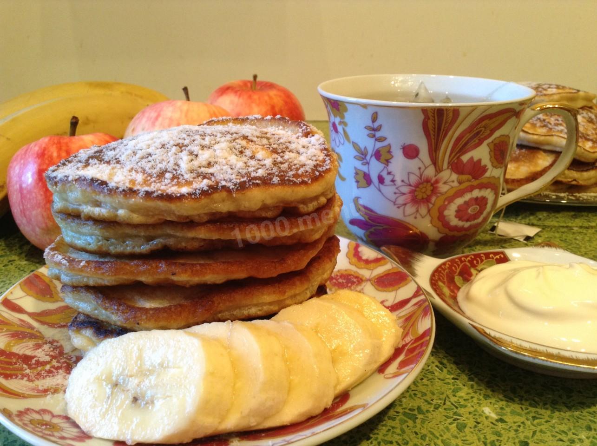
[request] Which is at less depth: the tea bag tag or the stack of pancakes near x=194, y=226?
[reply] The stack of pancakes
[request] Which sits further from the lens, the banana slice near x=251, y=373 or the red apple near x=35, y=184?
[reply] The red apple
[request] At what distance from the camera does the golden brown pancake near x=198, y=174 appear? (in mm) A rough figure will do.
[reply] About 190 mm
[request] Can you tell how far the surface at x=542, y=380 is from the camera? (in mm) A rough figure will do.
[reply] About 205 mm
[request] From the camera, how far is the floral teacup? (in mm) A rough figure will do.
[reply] About 251 mm
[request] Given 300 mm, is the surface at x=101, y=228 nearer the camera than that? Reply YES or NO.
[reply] YES
